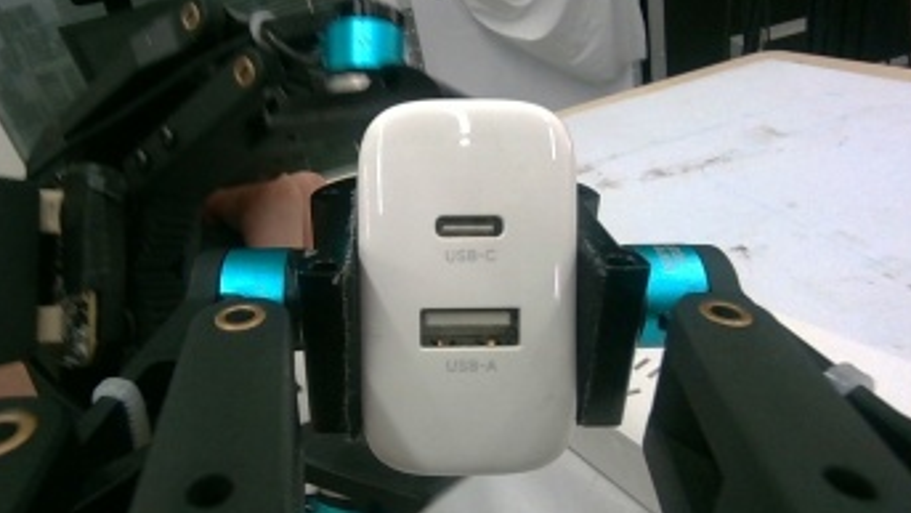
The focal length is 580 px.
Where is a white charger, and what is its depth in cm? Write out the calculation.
Pixel: (463, 166)
Endpoints: (466, 99), (466, 474)
Apparent span = 474 - 99 = 375 px
Real span ≈ 6.0 cm
Depth = focal length · real span / apparent span = 580 · 6.0 / 375 = 9.3 cm
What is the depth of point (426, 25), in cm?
164.4
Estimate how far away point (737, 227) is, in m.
0.331
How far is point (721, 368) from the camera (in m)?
0.066
